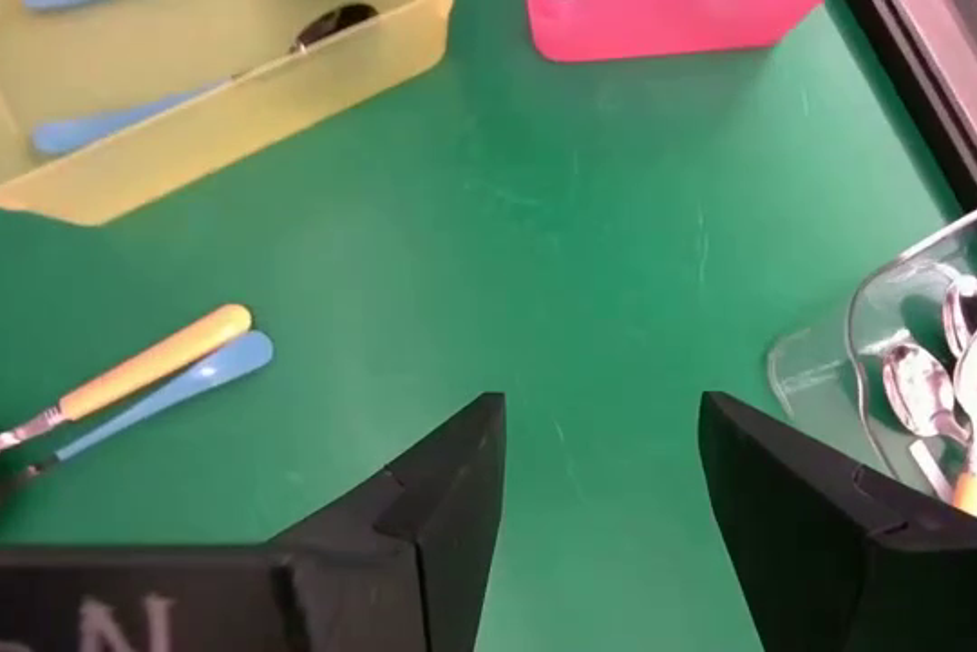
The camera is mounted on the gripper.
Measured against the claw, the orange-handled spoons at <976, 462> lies right.
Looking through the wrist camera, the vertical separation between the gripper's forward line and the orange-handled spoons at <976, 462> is 13.5 centimeters down.
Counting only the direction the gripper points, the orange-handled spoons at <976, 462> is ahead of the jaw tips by 18.5 centimeters.
